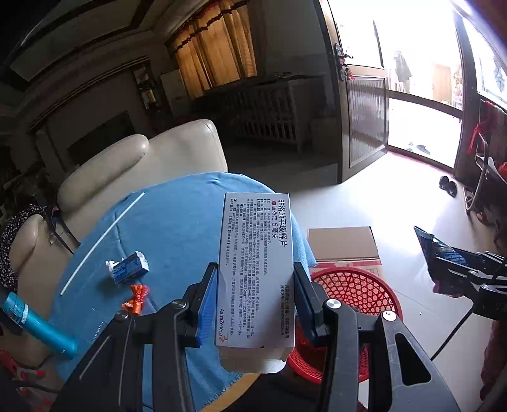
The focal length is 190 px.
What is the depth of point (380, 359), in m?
0.05
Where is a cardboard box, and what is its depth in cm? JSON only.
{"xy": [344, 242], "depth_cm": 55.4}
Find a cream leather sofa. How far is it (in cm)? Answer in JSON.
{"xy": [133, 158], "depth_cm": 70.7}
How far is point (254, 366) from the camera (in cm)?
9.7
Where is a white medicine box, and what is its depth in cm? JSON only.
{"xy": [255, 263], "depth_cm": 11.0}
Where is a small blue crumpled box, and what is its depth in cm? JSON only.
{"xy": [128, 269], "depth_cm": 37.0}
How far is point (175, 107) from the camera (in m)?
3.71
